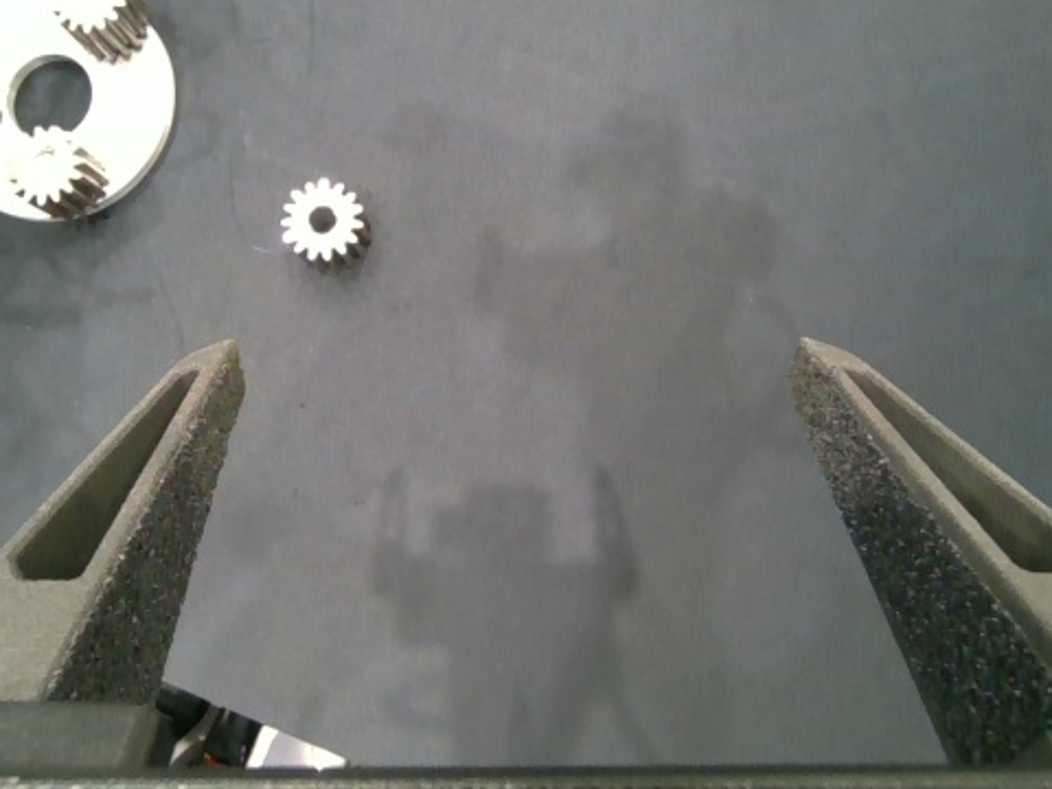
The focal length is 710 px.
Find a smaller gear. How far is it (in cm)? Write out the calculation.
Location: (58, 174)
Edge pixels: (40, 208), (80, 148)
Apparent size = sqrt((80 - 40)^2 + (208 - 148)^2) = 72 px
Real size: about 3.8 cm
Depth = focal length * real size / apparent size = 710 * 3.8 / 72 = 37.5 cm
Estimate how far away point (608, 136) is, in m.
0.38
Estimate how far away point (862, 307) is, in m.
0.36
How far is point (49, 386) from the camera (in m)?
0.39
